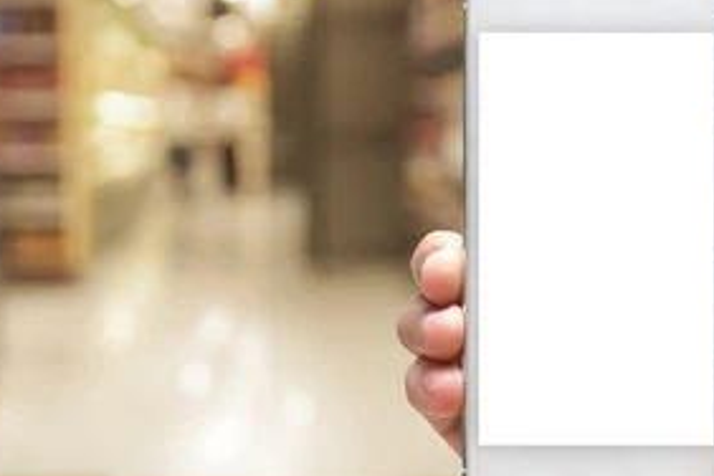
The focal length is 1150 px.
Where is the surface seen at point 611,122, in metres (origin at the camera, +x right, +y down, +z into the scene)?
(0.16, -0.07, 0.74)

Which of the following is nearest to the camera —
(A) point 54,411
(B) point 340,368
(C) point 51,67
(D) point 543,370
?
(D) point 543,370

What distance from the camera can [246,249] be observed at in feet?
31.2

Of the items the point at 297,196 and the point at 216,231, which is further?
the point at 297,196

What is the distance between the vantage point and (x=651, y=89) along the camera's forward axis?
74 cm

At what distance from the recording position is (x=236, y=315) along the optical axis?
6.19m

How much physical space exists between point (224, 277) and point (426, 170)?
157 cm

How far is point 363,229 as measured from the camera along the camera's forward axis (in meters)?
8.22

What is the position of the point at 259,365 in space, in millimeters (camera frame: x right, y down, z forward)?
(-415, 544, 4860)

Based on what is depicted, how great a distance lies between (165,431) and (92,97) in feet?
16.6

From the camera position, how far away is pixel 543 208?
0.73m

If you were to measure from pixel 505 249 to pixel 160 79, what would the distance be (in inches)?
686

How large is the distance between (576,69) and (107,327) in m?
5.18

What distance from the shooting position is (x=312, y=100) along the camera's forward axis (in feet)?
27.7

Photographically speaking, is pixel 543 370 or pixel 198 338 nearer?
pixel 543 370

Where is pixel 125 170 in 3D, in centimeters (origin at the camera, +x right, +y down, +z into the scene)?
(-219, -63, 1077)

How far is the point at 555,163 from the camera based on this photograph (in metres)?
0.73

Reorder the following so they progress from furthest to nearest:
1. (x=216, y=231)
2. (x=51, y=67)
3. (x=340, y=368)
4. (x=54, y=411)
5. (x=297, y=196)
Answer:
(x=297, y=196) → (x=216, y=231) → (x=51, y=67) → (x=340, y=368) → (x=54, y=411)

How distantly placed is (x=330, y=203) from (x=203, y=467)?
16.0ft

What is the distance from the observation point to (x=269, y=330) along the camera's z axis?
225 inches

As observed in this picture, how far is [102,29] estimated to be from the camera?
29.9 ft

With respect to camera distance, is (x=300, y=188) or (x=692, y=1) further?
(x=300, y=188)

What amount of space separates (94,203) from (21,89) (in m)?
1.25
